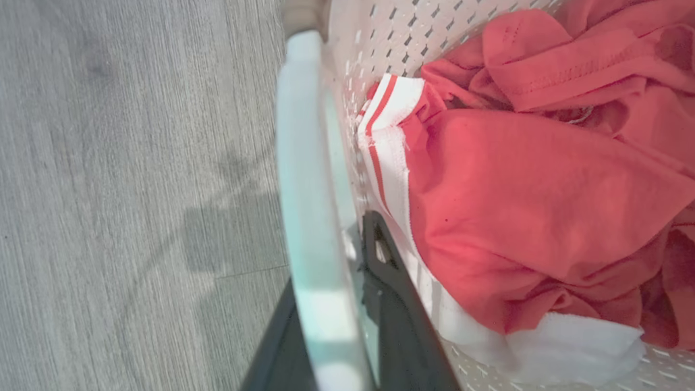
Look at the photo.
Q1. What's the distance from my viewpoint to the spot at (405, 170)? A rough figure will do.
A1. About 6 in.

Q2. Depth of the spot at (209, 32) from the viewer? A rough figure will do.
A2. About 9 in.

Q3. Determine the distance from the spot at (209, 32) to the spot at (545, 338). A rough figure will do.
A3. About 11 in.

Q4. Which object has the greater depth, the spot at (34, 19) or the spot at (545, 338)?
A4. The spot at (34, 19).

Q5. What's the z-distance of the spot at (462, 78) from the camera? A rough figure will do.
A5. About 7 in.

Q6. Along the viewing direction, how far away is the spot at (563, 173)? A rough figure will do.
A6. About 6 in.

Q7. Work out how far the spot at (191, 231) is from the camera's viewpoint. A rough figure will do.
A7. About 10 in.

